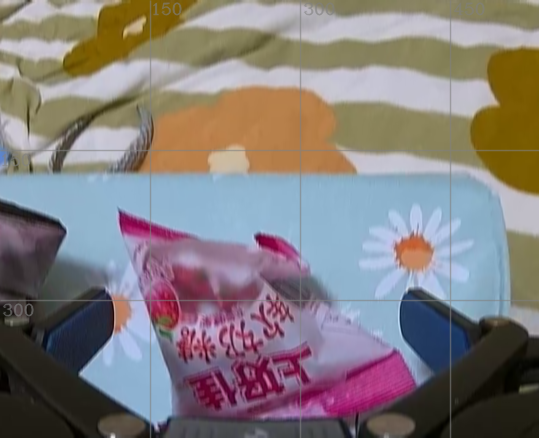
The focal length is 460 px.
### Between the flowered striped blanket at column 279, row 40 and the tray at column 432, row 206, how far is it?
47.3 centimetres

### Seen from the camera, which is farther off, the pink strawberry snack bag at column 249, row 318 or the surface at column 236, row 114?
The surface at column 236, row 114

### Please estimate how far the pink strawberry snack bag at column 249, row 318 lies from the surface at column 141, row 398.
8.0 centimetres

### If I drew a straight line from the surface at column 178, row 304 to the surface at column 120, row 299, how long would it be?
6.9 centimetres

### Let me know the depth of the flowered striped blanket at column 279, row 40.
62.4 centimetres

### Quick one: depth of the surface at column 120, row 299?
23.1 centimetres

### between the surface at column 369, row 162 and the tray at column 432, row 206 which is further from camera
The surface at column 369, row 162

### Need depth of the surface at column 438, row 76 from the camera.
52.5 centimetres

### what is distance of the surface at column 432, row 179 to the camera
23.8 centimetres

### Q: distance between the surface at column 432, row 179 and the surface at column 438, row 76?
35.0 centimetres

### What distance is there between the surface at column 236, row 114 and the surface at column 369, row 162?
17.6 centimetres

